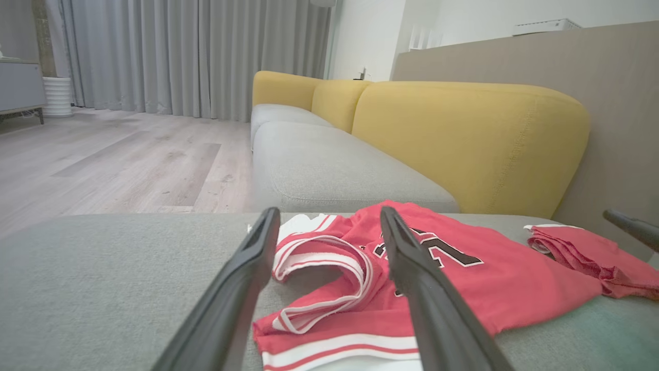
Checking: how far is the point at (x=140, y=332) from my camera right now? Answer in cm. Around 19 centimetres
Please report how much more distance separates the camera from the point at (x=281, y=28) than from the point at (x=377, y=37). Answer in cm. Around 111 centimetres
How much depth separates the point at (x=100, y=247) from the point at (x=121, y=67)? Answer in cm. Around 250 centimetres
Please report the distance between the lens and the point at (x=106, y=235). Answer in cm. Around 30 centimetres
